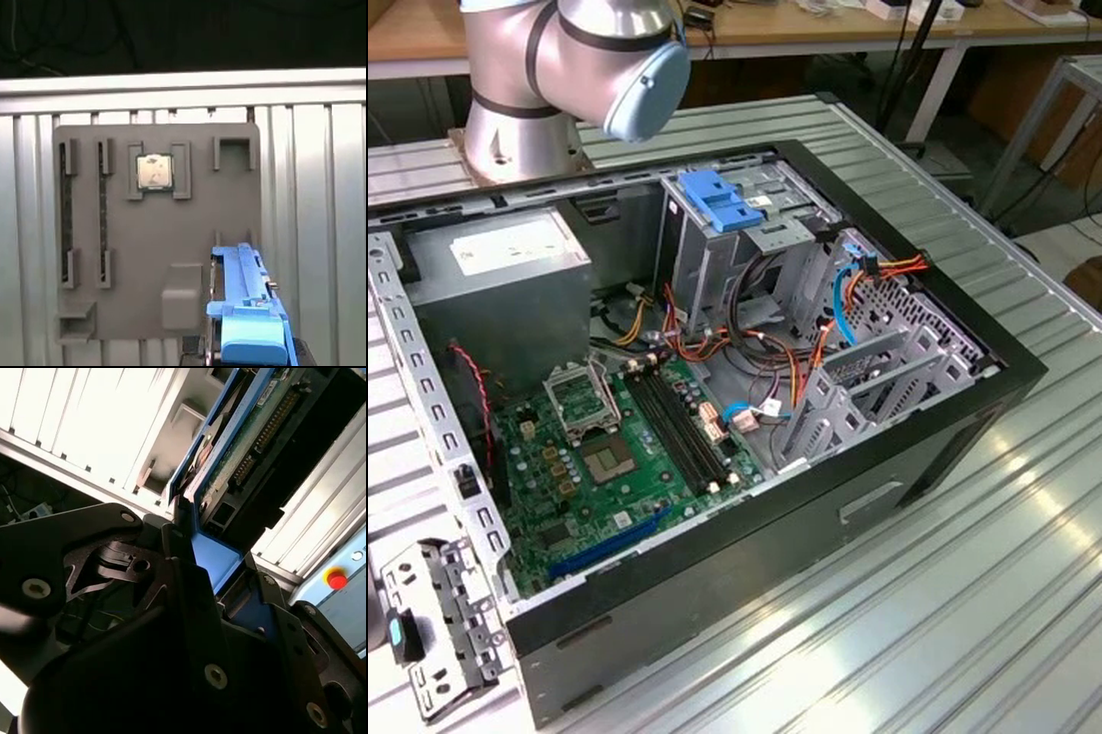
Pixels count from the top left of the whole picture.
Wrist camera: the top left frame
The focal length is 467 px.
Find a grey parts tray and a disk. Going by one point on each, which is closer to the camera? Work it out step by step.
Grey parts tray: pixel (198, 231), depth: about 47.1 cm
Disk: pixel (241, 285), depth: about 17.8 cm
Compare the depths: 17.8 < 47.1
Answer: disk
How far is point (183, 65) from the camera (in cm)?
131.8
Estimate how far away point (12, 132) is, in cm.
47.5
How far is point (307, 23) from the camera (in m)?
1.323
